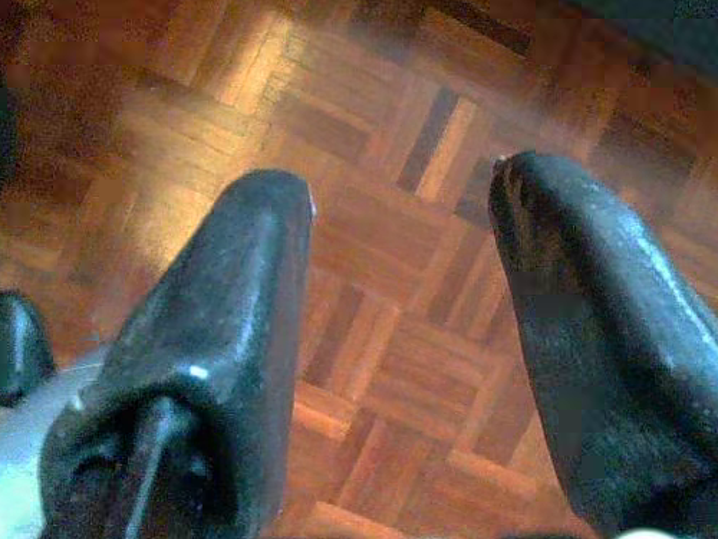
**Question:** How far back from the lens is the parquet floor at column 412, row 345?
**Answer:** Depth: 67.9 centimeters.

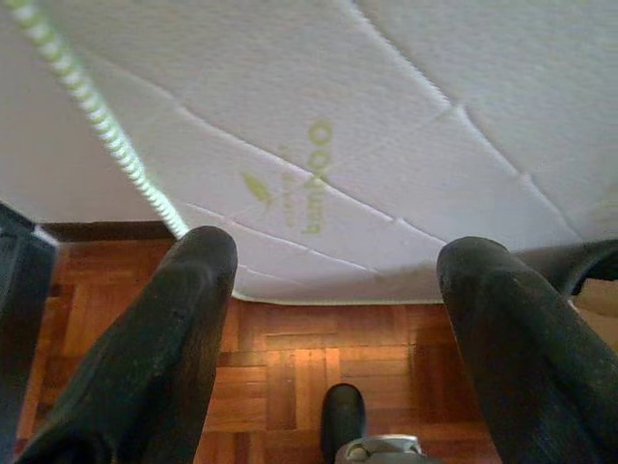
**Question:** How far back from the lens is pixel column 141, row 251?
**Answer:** Depth: 72.5 centimeters.

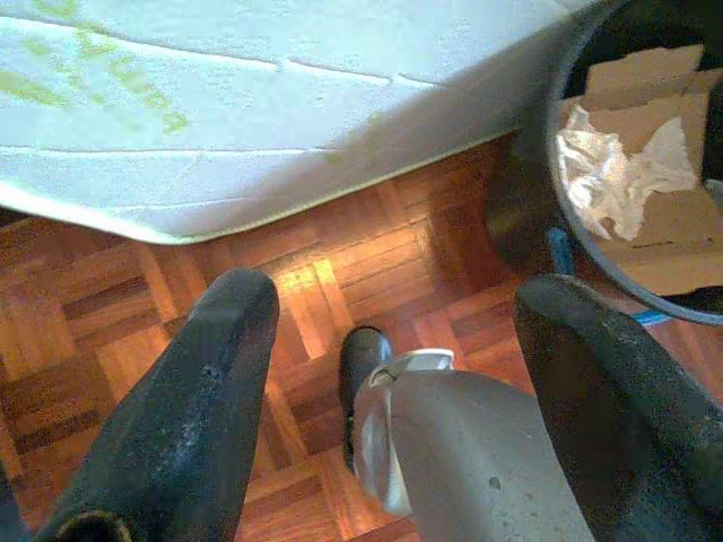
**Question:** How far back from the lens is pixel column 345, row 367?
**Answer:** Depth: 61.0 centimeters.

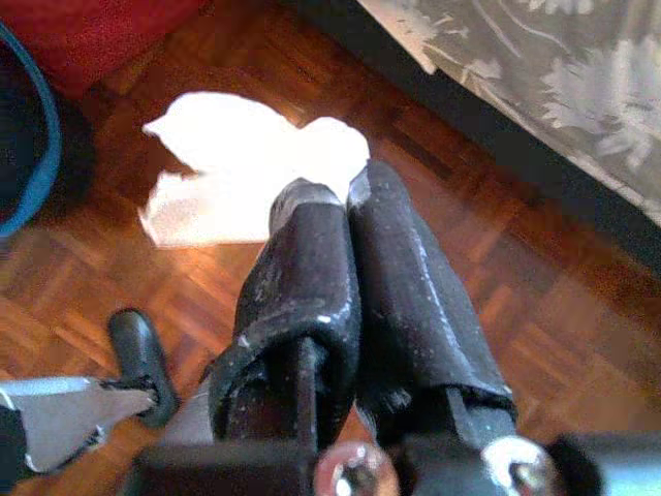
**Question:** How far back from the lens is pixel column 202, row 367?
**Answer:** Depth: 67.7 centimeters.

